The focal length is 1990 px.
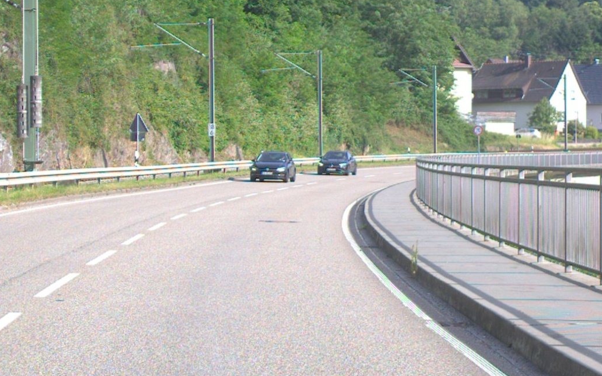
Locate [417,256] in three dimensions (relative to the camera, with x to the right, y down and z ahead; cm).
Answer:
(165, 97, 2824)

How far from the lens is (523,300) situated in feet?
61.3

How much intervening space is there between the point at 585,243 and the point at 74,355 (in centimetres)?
922

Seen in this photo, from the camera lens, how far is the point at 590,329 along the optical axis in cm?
1573

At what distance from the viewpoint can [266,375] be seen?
13.8 metres

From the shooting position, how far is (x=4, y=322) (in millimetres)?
17438

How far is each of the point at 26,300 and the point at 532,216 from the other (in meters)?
9.80

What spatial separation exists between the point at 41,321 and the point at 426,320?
3.68 m

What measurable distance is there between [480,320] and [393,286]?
4512mm

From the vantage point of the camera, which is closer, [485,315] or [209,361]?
[209,361]

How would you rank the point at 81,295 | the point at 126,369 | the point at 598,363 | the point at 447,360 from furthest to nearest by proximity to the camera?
1. the point at 81,295
2. the point at 447,360
3. the point at 126,369
4. the point at 598,363

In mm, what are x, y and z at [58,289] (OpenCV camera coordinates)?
(-2610, 1086, 21403)

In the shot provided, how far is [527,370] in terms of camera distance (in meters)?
14.5

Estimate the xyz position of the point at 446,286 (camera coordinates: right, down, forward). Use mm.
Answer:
(1677, 1134, 22995)

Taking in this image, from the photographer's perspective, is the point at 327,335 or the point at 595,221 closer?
the point at 327,335

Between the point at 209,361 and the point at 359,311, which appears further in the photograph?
the point at 359,311

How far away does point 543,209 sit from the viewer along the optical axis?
26133 mm

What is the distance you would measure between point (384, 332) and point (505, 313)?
1066 mm

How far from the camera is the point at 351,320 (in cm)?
1846

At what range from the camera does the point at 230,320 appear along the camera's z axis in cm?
1815

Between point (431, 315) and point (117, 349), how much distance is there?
4837mm

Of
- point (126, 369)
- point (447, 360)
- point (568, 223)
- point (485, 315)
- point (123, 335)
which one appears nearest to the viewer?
point (126, 369)

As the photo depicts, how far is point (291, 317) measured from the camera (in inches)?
731
